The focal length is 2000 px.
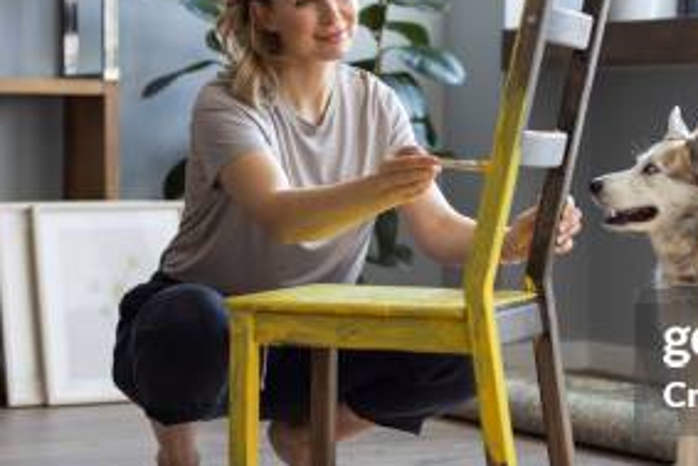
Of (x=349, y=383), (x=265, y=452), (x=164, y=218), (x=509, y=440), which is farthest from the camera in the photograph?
(x=164, y=218)

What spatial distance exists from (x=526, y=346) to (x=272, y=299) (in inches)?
115

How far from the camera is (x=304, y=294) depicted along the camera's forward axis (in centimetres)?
271

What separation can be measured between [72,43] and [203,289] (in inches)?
96.3

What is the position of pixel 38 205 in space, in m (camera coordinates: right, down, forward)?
(-0.76, -0.07, 4.96)

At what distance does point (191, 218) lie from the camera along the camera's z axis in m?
3.03

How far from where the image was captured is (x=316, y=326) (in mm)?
2638

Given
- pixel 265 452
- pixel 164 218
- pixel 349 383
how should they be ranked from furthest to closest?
pixel 164 218
pixel 265 452
pixel 349 383

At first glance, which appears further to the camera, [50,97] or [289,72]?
[50,97]

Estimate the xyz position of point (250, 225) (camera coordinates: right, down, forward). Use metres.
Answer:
(-0.14, -0.01, 2.96)

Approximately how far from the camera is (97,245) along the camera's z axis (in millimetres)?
5003

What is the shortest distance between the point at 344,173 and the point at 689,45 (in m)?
2.04

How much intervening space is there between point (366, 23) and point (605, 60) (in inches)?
25.0

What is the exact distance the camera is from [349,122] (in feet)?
9.94

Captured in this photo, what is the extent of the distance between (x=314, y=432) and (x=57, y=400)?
1988 millimetres

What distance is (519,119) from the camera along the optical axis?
2.54m

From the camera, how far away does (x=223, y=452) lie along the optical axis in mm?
4161

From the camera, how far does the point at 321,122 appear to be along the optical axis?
3.00 m

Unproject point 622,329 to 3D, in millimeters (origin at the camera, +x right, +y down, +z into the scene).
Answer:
(757, 267, 5520)

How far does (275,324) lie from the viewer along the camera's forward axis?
105 inches

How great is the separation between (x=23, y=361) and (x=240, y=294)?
1997 mm

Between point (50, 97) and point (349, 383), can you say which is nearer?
point (349, 383)

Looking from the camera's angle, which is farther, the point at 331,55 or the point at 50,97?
the point at 50,97
